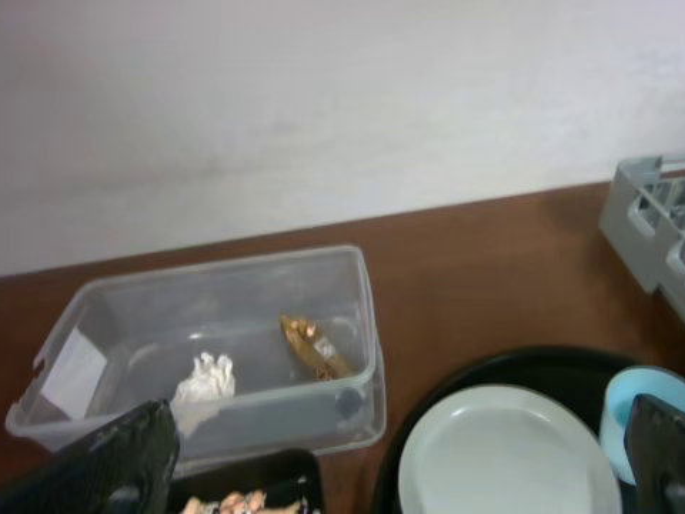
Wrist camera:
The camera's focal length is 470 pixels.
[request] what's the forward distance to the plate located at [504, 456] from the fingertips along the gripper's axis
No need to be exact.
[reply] Estimated 24 centimeters.
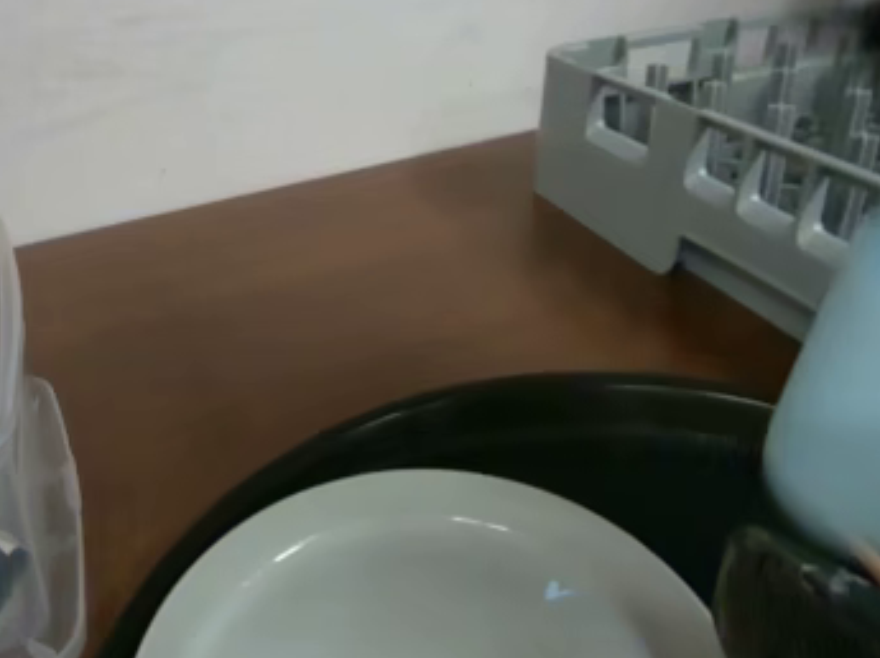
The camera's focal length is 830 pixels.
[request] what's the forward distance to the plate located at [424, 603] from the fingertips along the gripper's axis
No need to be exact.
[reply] Estimated 15 centimeters.
